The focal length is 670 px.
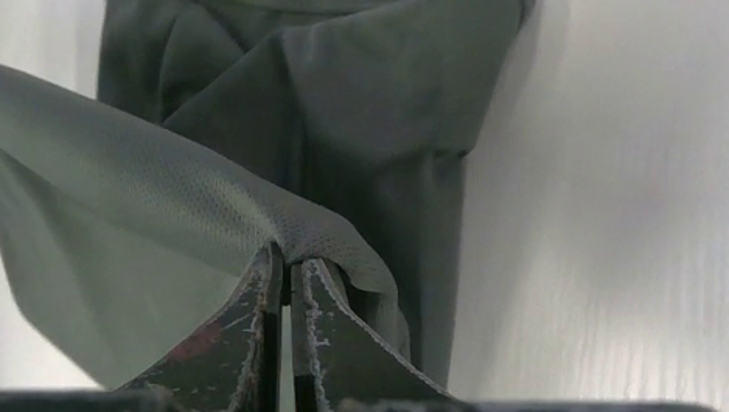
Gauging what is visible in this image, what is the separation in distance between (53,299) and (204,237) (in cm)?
14.5

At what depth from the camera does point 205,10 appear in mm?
290

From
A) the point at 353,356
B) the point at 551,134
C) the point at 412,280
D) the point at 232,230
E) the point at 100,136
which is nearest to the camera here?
the point at 353,356

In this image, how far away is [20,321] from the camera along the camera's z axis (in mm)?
410

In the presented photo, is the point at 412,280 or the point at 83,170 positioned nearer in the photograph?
the point at 83,170

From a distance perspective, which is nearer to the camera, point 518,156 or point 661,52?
point 661,52

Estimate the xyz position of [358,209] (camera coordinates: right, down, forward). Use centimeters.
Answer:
(-0.3, 0.1, 24.3)

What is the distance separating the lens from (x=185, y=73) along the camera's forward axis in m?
0.296

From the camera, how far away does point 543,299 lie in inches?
8.64

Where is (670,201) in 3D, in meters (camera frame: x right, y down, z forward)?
(0.085, -0.002, 0.196)

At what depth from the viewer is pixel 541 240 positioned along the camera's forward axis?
218 mm

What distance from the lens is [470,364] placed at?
0.235 meters

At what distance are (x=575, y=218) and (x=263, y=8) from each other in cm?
15.0

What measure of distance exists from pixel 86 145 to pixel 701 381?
0.187 m

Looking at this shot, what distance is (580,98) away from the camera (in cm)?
20.8

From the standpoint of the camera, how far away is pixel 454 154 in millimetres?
227

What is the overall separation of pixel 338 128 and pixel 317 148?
0.013 metres

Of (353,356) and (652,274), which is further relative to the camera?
(652,274)

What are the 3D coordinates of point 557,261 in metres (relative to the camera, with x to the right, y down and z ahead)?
(0.059, 0.017, 0.216)

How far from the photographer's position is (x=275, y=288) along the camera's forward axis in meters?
0.117

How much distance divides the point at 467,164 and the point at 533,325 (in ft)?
0.185

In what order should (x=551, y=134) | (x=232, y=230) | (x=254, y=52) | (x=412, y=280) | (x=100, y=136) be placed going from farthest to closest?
1. (x=254, y=52)
2. (x=412, y=280)
3. (x=551, y=134)
4. (x=100, y=136)
5. (x=232, y=230)

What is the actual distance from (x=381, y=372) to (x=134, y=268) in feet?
0.580
